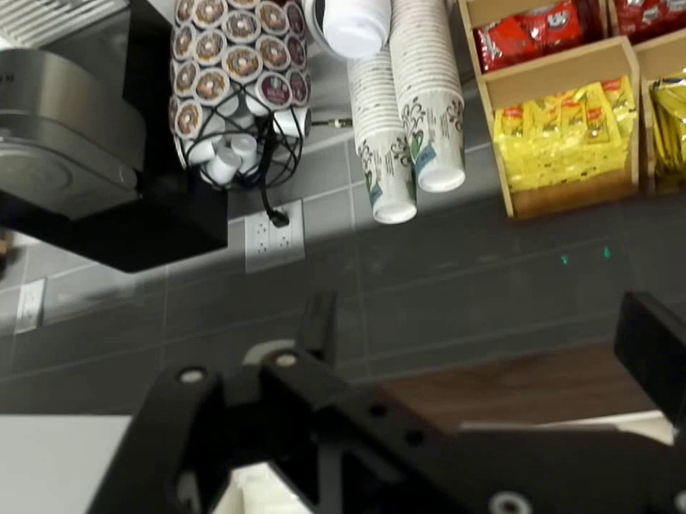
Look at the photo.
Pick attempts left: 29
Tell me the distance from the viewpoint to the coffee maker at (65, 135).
Roughly 0.585 metres.
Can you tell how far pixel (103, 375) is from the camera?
It's 0.988 metres away.
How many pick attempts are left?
There are 29 pick attempts left.
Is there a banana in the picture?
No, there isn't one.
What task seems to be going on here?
A gripper seems to be moving around a coffee station, though it isn't clearly holding anything yet.
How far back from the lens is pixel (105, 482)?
It's 0.084 metres away.
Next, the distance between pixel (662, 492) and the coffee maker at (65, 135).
roughly 0.639 metres
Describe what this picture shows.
A dark gripper is in front of a coffee station with stacked paper cups, a wire holder of coffee pods, a silver and black machine, and wooden bins of red and yellow packets, seen upside down against grey tiles.
